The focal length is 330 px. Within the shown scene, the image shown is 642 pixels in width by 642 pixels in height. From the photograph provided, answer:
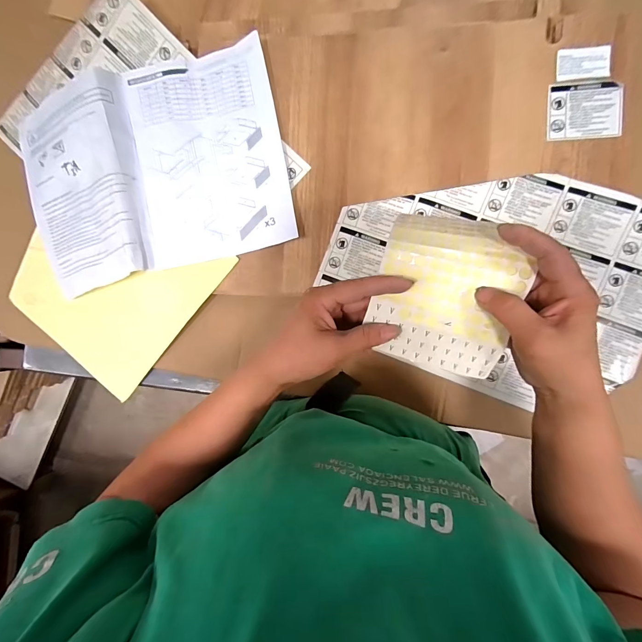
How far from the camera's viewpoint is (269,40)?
46.5 centimetres

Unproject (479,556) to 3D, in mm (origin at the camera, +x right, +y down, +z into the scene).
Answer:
(89, 134, 184)

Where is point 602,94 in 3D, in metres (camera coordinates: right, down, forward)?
(0.346, -0.278, 0.428)

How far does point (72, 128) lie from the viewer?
0.44 m

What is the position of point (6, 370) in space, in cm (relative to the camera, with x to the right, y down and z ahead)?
(-108.9, 17.5, 108.1)

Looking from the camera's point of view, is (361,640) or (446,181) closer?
(361,640)

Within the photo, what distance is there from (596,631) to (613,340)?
1.176ft

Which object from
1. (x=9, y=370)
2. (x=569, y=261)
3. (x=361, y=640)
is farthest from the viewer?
(x=9, y=370)

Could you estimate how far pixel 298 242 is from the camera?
0.46 m

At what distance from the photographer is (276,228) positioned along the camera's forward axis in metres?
0.45

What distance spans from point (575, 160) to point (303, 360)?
0.44 metres

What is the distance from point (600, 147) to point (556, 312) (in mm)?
323

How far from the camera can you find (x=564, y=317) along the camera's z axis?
25.2cm

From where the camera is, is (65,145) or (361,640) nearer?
(361,640)

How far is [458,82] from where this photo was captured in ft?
1.46

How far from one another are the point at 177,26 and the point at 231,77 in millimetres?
128

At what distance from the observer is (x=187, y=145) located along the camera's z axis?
0.46m

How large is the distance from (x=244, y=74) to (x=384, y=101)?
19.7cm

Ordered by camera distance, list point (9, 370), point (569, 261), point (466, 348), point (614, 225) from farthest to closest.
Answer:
1. point (9, 370)
2. point (614, 225)
3. point (466, 348)
4. point (569, 261)

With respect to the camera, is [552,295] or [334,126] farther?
[334,126]

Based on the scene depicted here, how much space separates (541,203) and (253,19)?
1.567 ft

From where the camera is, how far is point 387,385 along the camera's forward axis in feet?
1.54

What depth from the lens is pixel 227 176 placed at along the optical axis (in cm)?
46.3
